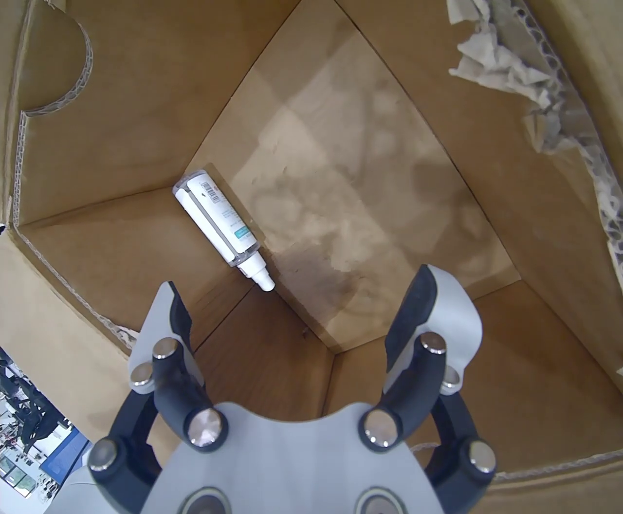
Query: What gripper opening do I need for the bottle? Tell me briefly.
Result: About 38 mm, judging by the image.
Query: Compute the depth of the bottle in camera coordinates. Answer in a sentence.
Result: It's roughly 227 mm from the lens.
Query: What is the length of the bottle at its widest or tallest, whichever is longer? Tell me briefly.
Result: Probably 143 mm.
